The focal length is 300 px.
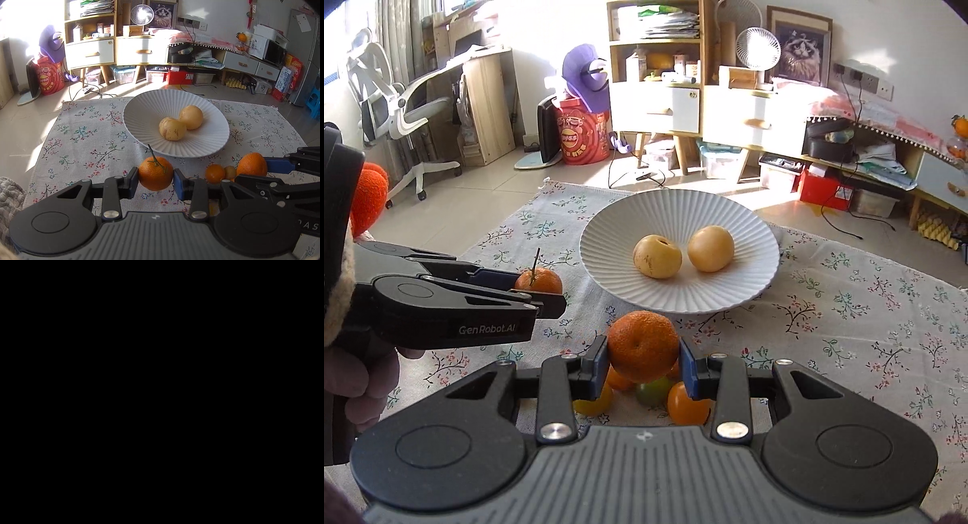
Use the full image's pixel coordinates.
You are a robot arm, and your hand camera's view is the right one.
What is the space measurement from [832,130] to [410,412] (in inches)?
47.57

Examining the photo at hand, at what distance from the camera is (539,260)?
0.345 m

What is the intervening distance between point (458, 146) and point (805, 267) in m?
2.016

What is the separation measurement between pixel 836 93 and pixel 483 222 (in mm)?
1492

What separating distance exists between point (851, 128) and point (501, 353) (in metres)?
1.196

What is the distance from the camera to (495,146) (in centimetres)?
158.6

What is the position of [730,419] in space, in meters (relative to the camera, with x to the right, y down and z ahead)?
(0.020, 0.033, 0.060)

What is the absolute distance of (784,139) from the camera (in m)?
0.954

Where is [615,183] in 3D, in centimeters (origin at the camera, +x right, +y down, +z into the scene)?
(-11.6, -37.3, 120.3)

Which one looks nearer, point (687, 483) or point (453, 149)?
point (687, 483)

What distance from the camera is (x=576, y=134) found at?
129.0cm

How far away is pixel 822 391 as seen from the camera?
0.070m

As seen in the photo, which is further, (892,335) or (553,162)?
(553,162)

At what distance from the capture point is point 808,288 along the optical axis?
0.298 meters

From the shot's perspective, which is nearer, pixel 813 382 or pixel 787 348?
pixel 813 382

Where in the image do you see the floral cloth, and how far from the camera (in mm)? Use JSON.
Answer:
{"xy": [867, 321], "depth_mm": 255}

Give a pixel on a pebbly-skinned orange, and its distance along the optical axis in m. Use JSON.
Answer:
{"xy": [642, 345], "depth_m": 0.118}

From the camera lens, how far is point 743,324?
0.262 m

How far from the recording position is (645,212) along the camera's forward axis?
0.370 metres

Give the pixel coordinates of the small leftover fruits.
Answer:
[687, 402]
